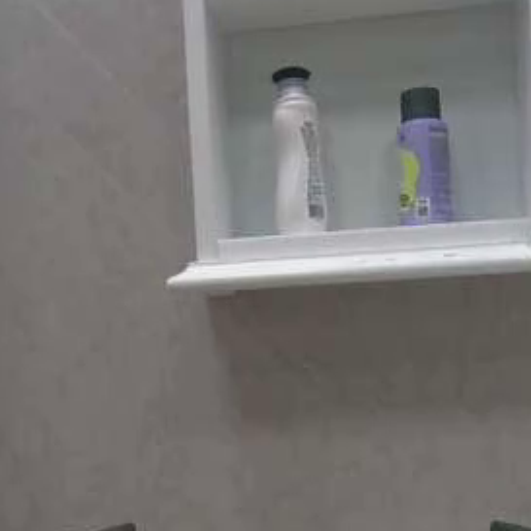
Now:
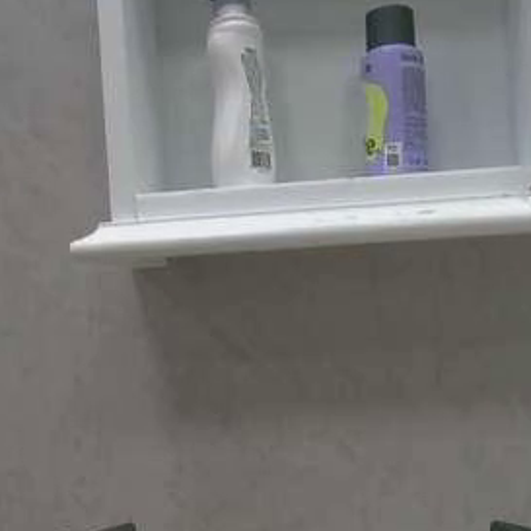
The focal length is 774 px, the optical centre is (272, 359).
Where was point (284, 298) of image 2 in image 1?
[332, 322]
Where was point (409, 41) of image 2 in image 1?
[435, 116]
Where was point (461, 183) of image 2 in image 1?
[478, 231]
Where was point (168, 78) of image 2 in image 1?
[237, 142]
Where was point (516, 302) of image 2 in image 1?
[525, 325]
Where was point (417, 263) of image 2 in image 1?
[442, 293]
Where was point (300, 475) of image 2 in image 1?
[344, 469]
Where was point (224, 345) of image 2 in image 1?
[281, 360]
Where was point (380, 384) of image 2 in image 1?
[411, 393]
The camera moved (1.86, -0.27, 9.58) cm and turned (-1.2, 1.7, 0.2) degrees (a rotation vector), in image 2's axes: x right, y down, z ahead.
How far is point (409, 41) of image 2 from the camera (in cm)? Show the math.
Same point in image 1: (435, 116)
Lens distortion: small
With the camera's turn undone = (435, 116) rotated by (1.2, -1.7, -0.2) degrees = (411, 99)
Parallax in y = 99 - 41 = 58 px
Pixels from centre = 99 - 359 = -260 px
Depth = (focal length * move down - pixels from centre * move ahead) / parallax = (774 * (-0.27) - (-260) * 9.58) / 58 = (-208.98 - (-2490.8)) / 58 = 2281.82 / 58 = 39.3 cm
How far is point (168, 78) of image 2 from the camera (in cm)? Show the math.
Same point in image 1: (237, 142)
Lens distortion: small
With the camera's turn undone = (237, 142) rotated by (1.2, -1.7, -0.2) degrees = (213, 124)
Parallax in y = 124 - 78 = 46 px
Pixels from centre = 124 - 359 = -235 px
Depth = (focal length * move down - pixels from centre * move ahead) / parallax = (774 * (-0.27) - (-235) * 9.58) / 46 = (-208.98 - (-2251.3)) / 46 = 2042.32 / 46 = 44.4 cm
